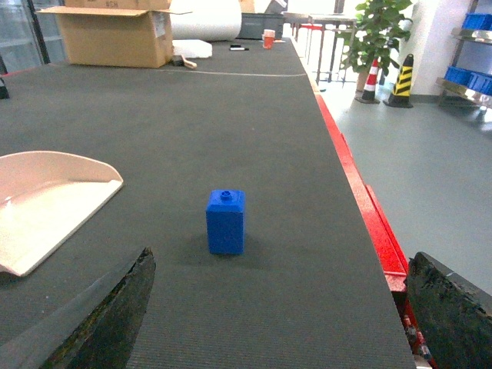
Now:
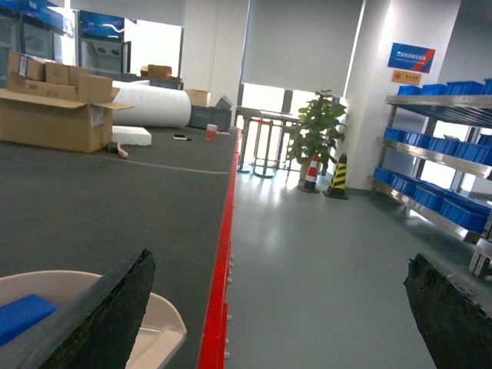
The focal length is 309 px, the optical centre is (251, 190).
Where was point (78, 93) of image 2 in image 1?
[137, 1]
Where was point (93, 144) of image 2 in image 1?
[159, 58]
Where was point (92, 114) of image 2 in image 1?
[154, 23]
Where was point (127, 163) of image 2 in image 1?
[198, 73]
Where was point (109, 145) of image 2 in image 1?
[174, 59]
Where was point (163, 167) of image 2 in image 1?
[233, 74]
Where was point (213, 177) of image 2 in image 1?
[287, 79]
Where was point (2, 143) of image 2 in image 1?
[75, 65]
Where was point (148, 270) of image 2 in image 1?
on the gripper
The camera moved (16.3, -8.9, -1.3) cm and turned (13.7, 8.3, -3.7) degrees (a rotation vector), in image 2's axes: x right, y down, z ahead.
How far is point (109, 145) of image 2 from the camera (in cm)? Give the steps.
In image 1: (174, 59)
Lens distortion: small
Without the rotation = (174, 59) rotated by (-13.7, -8.3, 3.7) degrees = (138, 130)
Shift in x = 138 - 109 = 29 px
Pixels from centre = 138 - 251 = -113 px
Depth = (focal length · move right - pixels from centre · move ahead) / shift = (309 · 16.3 - (-113) · (-1.3)) / 29 = (5036.7 - 146.9) / 29 = 4889.8 / 29 = 168.6 cm
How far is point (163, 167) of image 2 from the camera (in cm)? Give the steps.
In image 1: (233, 74)
Lens distortion: small
Without the rotation = (233, 74) rotated by (-13.7, -8.3, 3.7) degrees = (195, 149)
Shift in x = 195 - 163 = 32 px
Pixels from centre = 195 - 251 = -56 px
Depth = (focal length · move right - pixels from centre · move ahead) / shift = (309 · 16.3 - (-56) · (-1.3)) / 32 = (5036.7 - 72.8) / 32 = 4963.9 / 32 = 155.1 cm
